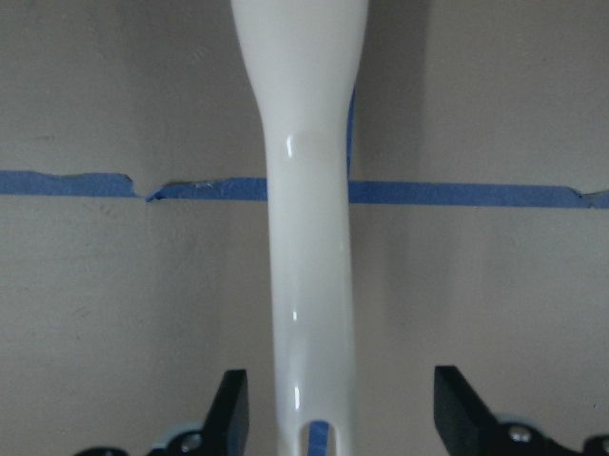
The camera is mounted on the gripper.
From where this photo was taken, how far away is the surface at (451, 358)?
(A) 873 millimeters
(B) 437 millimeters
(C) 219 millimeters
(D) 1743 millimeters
C
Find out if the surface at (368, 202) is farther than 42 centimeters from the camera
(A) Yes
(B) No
B
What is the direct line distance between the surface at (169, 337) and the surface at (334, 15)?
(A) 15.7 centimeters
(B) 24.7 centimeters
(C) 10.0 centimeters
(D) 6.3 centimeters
A
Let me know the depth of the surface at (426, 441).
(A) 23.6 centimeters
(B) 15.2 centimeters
A
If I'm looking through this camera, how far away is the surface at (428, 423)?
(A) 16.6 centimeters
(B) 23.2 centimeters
B
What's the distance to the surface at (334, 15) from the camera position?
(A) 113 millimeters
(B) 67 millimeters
A
